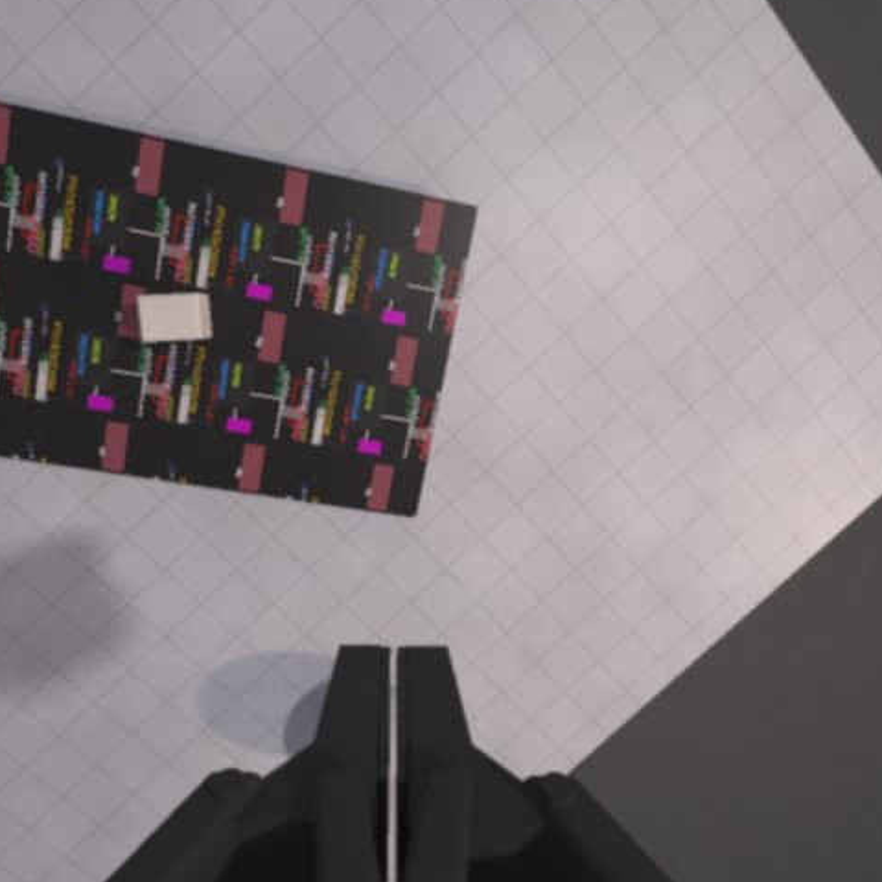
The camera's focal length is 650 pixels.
left-right and up-down from the tool axis to the book at (275, 278) ... Left 6.2 centimeters and up 5.8 centimeters.
tool-frame move to the block at (174, 317) ... Left 10.2 centimeters, up 4.4 centimeters and forward 19.4 centimeters.
finger-to-surface at (221, 205) gap ... 26.7 centimeters.
